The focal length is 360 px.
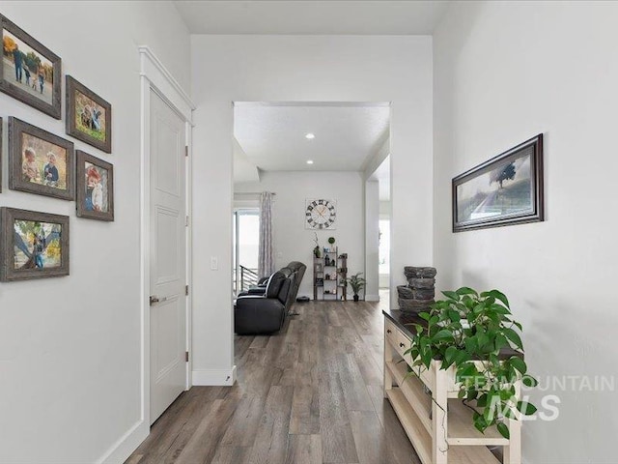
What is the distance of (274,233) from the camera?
26.8ft

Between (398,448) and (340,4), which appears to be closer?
(398,448)

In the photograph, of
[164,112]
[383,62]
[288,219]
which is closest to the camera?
[164,112]

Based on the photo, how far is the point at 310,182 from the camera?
8320 millimetres

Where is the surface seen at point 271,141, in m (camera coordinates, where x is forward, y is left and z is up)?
(5.97, 0.61, 1.48)

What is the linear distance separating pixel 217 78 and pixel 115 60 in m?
1.30

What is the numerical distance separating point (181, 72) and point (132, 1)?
2.58 feet

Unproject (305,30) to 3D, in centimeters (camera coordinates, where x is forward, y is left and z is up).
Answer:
(310, 3, 171)

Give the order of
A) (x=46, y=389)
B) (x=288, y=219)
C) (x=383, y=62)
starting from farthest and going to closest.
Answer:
(x=288, y=219) → (x=383, y=62) → (x=46, y=389)

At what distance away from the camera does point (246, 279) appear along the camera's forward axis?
340 inches

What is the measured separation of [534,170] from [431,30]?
1.96 meters

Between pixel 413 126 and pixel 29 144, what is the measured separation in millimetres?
2688

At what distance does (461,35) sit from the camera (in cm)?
255

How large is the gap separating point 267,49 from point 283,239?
544 centimetres

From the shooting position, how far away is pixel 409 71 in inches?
124

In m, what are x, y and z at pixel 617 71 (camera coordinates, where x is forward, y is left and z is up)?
(1.26, -1.07, 0.56)

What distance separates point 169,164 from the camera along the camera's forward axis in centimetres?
277

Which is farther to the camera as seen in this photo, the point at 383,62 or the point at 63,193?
the point at 383,62

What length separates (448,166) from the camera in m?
2.77

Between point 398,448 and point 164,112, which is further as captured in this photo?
point 164,112

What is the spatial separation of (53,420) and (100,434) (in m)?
0.41

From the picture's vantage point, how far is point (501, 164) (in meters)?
1.98

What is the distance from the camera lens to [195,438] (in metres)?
2.28
